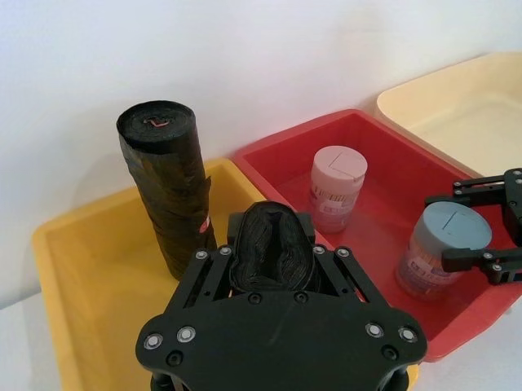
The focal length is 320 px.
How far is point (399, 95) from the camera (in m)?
0.442
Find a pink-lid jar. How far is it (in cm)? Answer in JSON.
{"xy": [339, 167], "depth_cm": 30.2}
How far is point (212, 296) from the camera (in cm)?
13.3
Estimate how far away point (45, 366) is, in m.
0.252
